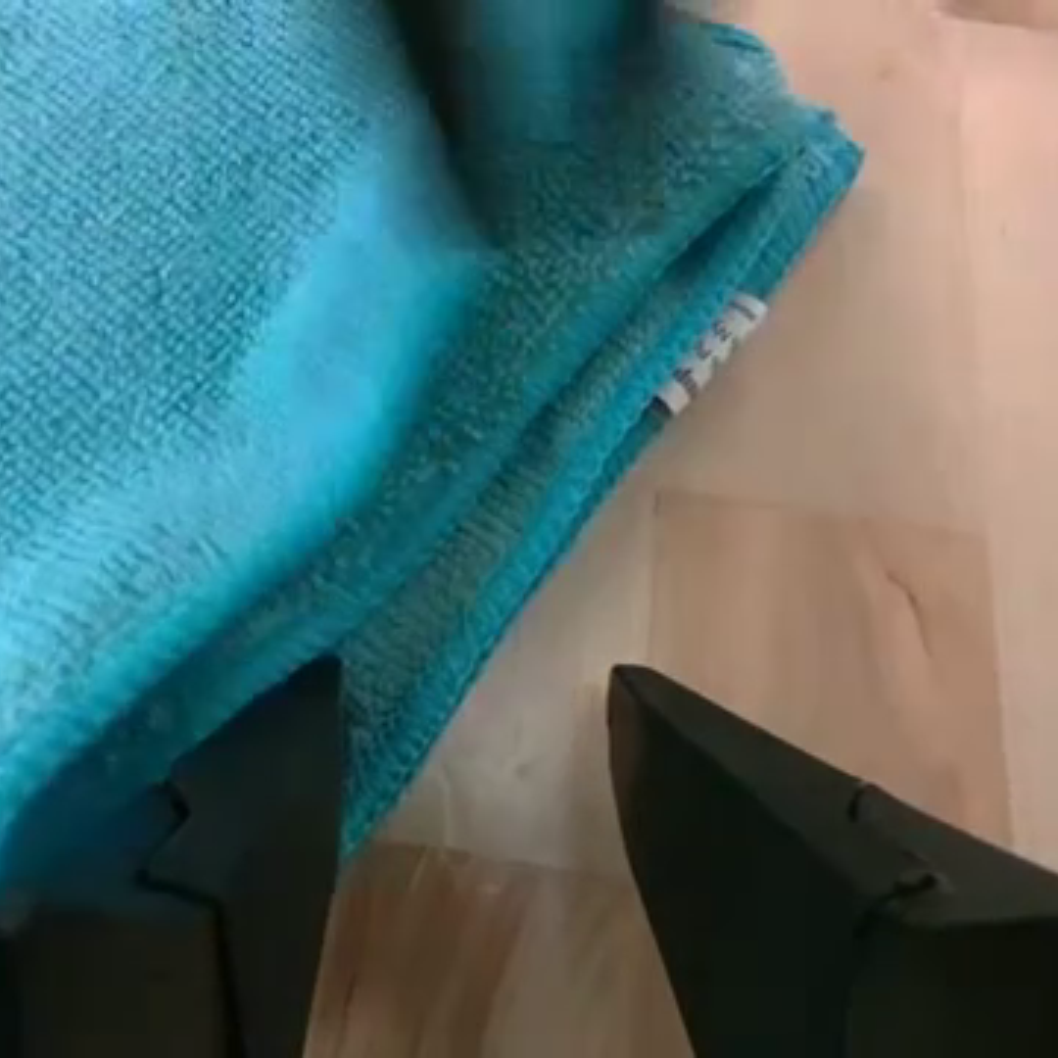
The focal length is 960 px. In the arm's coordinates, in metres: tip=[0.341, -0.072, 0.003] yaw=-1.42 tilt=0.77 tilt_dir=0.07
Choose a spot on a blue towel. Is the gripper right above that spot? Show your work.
Blue towel: at (92, 339)
Going straight down, the gripper lands at: (478, 703)
Gap right in the picture ≈ -0.046 m
Gap up in the picture ≈ 0.038 m
Picture right, in the arm's axes = (cos(yaw), sin(yaw)) = (cos(-1.42), sin(-1.42)) = (0.150, -0.989)
Picture up, in the arm's axes = (-sin(yaw), cos(yaw)) = (0.989, 0.150)
Move = gap right · picture right + gap up · picture up = -0.046 · (0.150, -0.989) + 0.038 · (0.989, 0.150) = (0.031, 0.051) m
Target = tip + move = (0.341, -0.072) + (0.031, 0.051) = (0.372, -0.021) m
Length of the move = √(0.031² + 0.051²) = 0.060 m
Lined up (within 0.02 m)? 0.060 ≥ 0.02, so no
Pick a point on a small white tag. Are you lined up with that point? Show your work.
Small white tag: at (745, 310)
Going straight down, the gripper lands at: (478, 703)
Gap right in the picture ≈ 0.035 m
Gap up in the picture ≈ 0.049 m
Picture right, in the arm's axes = (cos(yaw), sin(yaw)) = (cos(-1.42), sin(-1.42)) = (0.150, -0.989)
Picture up, in the arm's axes = (-sin(yaw), cos(yaw)) = (0.989, 0.150)
Move = gap right · picture right + gap up · picture up = 0.035 · (0.150, -0.989) + 0.049 · (0.989, 0.150) = (0.054, -0.027) m
Target = tip + move = (0.341, -0.072) + (0.054, -0.027) = (0.395, -0.099) m
Length of the move = √(0.054² + (-0.027)²) = 0.060 m
Lined up (within 0.02 m)? 0.060 ≥ 0.02, so no
